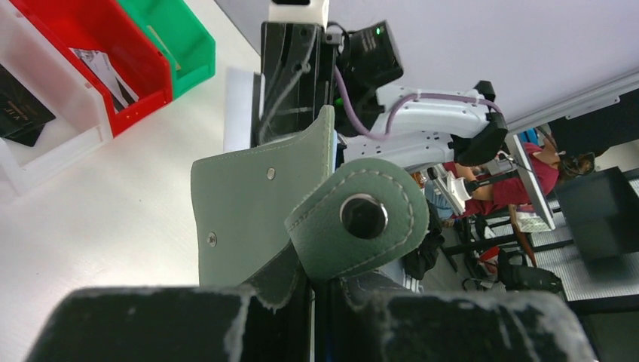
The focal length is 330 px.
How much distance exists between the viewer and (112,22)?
1.468 ft

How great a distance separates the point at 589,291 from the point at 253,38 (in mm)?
4450

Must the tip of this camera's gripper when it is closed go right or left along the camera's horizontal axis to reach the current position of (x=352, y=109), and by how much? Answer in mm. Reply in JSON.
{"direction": "right", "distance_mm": 36}

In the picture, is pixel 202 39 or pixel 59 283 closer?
pixel 59 283

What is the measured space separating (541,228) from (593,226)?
1339mm

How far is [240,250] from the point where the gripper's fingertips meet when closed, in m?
0.06

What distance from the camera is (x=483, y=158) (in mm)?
553

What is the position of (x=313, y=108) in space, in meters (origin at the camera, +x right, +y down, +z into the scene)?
(-0.011, -0.072, 0.320)

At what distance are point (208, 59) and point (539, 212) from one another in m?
1.05

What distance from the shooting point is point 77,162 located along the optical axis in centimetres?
40.8

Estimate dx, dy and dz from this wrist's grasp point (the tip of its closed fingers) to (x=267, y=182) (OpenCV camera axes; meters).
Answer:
(-0.028, -0.018, 0.019)

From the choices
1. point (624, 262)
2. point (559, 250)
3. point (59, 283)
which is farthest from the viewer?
point (559, 250)

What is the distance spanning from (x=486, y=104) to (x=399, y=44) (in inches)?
13.53

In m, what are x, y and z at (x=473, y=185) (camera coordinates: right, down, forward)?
(0.710, 0.018, 1.548)

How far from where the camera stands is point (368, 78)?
37.8 cm

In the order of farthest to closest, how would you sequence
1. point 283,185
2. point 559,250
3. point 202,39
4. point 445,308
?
point 559,250, point 202,39, point 283,185, point 445,308

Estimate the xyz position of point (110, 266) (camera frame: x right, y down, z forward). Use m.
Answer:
(-0.264, 0.104, 0.398)

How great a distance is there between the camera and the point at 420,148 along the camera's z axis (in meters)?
0.57

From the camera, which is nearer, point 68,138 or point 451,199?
point 68,138

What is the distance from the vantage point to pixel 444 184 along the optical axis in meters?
1.53

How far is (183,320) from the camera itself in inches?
1.26

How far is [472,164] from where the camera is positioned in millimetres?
573

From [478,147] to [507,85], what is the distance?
34.8 cm

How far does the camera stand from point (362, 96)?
0.41m

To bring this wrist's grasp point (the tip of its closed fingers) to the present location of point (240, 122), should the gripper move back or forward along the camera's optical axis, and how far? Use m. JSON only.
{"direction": "forward", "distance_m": 0.117}

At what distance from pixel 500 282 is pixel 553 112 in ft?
12.51
